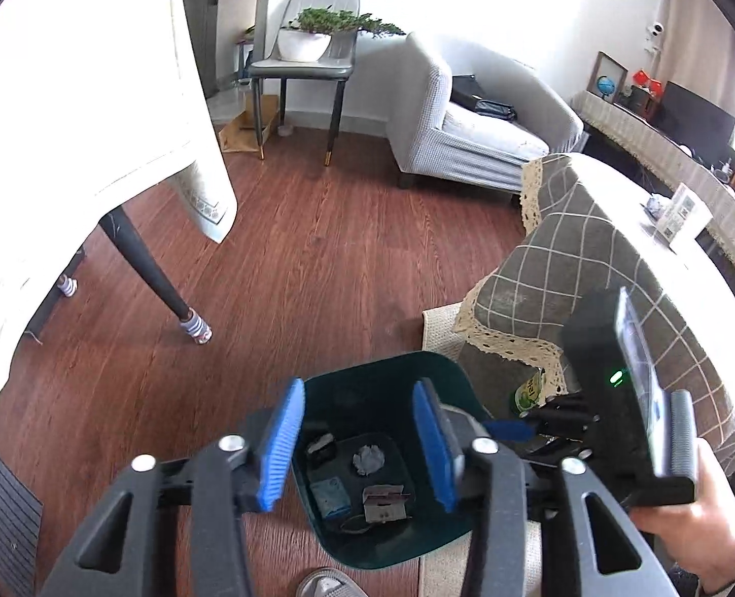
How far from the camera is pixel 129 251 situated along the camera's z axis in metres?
0.368

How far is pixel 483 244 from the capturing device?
1032 mm

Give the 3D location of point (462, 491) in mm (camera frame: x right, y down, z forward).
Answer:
(24, 47, 63)

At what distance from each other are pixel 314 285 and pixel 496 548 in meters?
0.771

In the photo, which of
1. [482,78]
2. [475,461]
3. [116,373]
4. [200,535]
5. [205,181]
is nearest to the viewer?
[200,535]

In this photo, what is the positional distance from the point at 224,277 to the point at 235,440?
774 millimetres

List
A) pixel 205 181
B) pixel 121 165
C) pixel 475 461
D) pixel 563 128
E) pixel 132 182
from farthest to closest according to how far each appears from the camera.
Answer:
pixel 563 128
pixel 205 181
pixel 132 182
pixel 121 165
pixel 475 461

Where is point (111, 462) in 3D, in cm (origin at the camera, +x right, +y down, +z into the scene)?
(-52.1, 33.3, 40.5)

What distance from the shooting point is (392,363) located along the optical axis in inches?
14.51

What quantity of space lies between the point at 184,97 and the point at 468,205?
1.132 metres

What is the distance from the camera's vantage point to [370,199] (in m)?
1.095

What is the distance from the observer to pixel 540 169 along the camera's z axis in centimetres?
34.4

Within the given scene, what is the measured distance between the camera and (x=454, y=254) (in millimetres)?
967

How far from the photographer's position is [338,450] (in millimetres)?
515

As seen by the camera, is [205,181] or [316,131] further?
[316,131]

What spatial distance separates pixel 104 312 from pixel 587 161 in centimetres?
108.0

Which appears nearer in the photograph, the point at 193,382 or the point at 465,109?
the point at 193,382

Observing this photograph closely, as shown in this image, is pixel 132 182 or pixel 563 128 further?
pixel 563 128

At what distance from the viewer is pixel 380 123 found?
4.859 ft

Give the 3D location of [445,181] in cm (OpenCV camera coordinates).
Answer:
(34.9, -52.4, 129.9)

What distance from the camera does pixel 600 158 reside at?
120.5 cm

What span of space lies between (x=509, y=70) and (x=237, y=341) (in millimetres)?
1588

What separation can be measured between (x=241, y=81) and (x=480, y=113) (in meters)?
2.363
